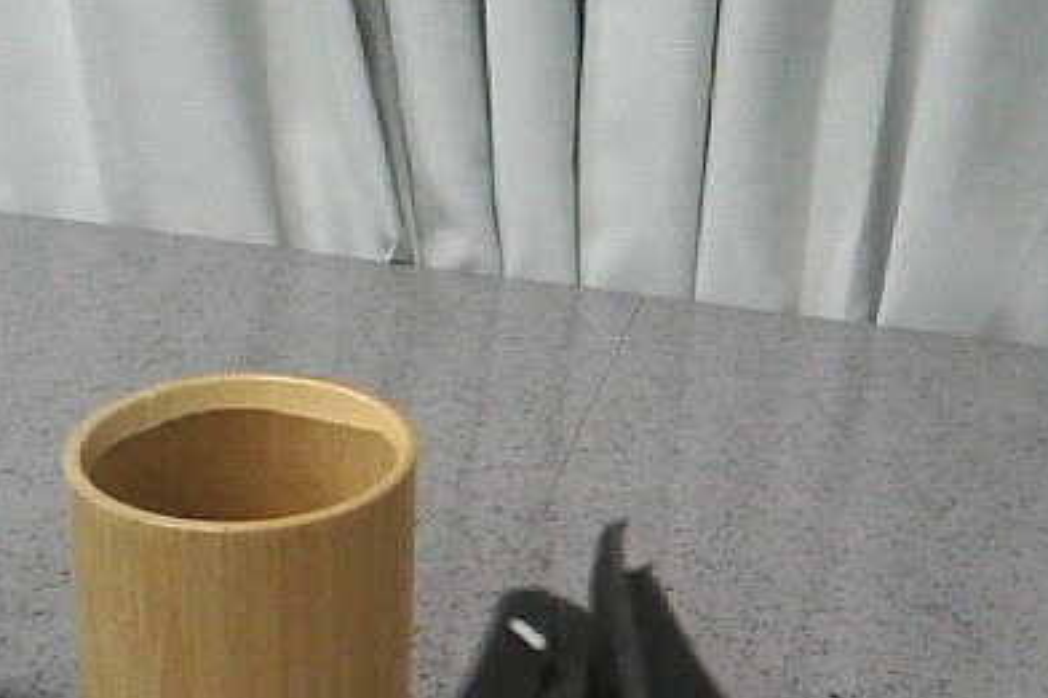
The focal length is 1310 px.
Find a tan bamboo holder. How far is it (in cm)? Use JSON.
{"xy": [241, 501], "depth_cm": 36.0}
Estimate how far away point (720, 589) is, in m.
0.505
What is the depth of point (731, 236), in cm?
77.6
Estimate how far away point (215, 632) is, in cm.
28.9
